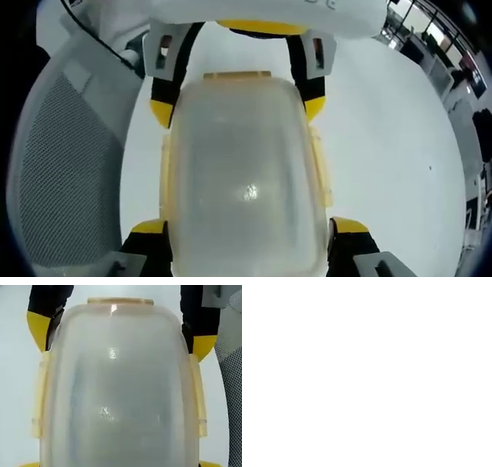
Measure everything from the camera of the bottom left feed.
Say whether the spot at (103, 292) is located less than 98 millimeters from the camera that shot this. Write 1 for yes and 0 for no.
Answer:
0
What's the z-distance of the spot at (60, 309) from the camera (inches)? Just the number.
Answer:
3.6
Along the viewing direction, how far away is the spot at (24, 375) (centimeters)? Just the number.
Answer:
17.0
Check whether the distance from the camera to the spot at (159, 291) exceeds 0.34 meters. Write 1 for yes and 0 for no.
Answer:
0
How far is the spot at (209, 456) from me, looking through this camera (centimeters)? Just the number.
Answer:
13.5
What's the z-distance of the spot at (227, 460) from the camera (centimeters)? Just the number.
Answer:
13.1
